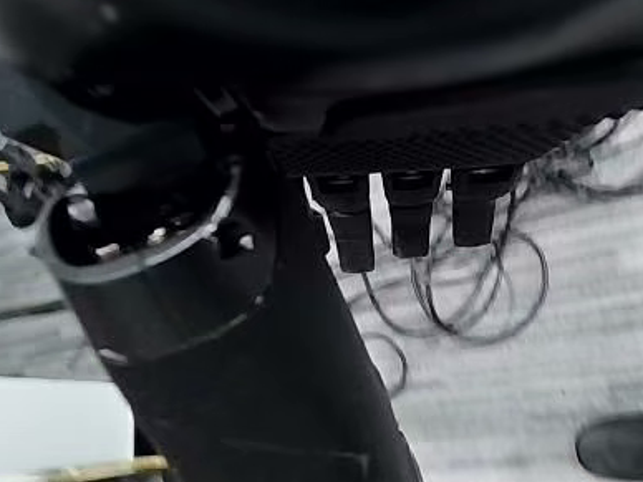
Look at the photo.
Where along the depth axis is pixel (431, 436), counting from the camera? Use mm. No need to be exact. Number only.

635

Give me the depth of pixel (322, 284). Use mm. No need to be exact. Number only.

74

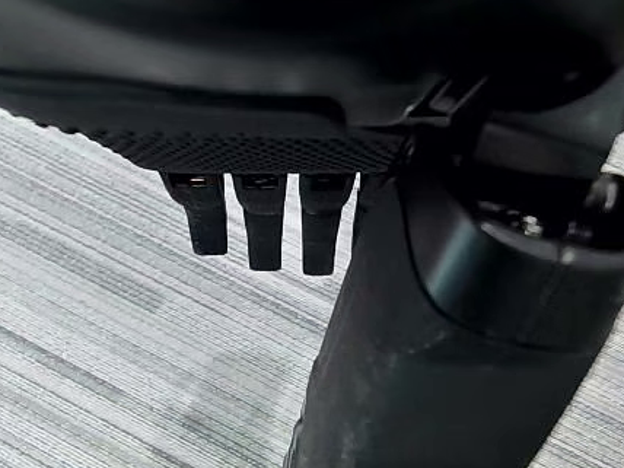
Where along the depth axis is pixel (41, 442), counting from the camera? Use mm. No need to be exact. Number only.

488

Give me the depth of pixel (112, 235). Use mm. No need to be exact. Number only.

584

